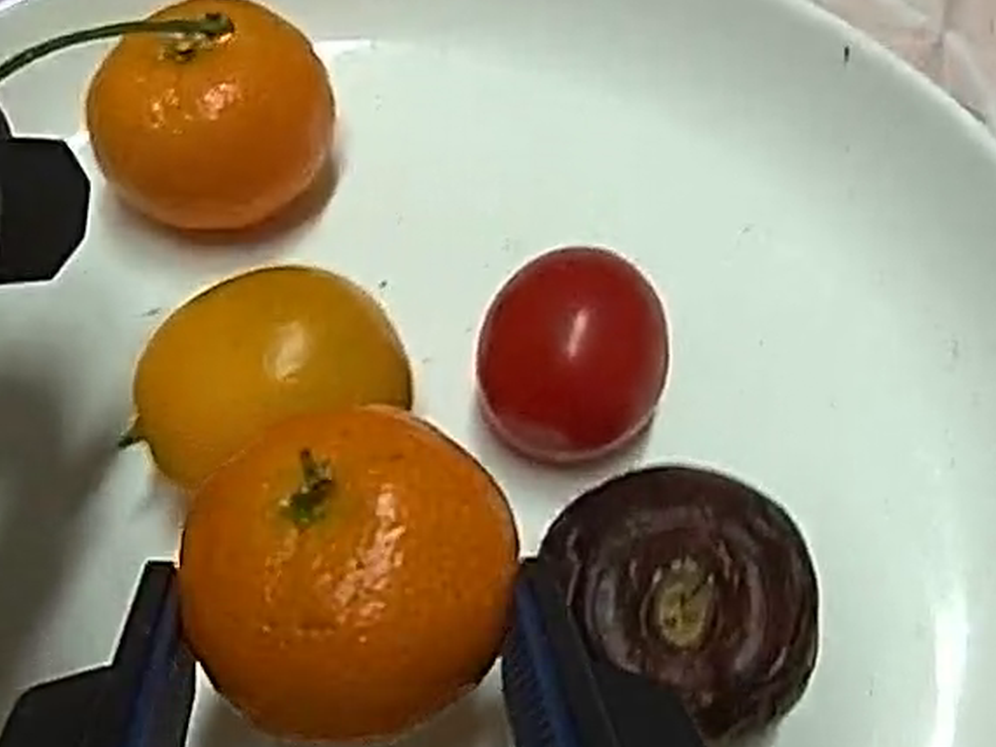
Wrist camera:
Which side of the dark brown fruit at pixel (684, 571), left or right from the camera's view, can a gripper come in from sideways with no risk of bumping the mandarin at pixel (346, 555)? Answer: right
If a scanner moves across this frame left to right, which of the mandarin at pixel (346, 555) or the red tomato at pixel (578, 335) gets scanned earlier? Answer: the mandarin
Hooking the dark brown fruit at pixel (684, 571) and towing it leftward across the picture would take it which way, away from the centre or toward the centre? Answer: toward the centre
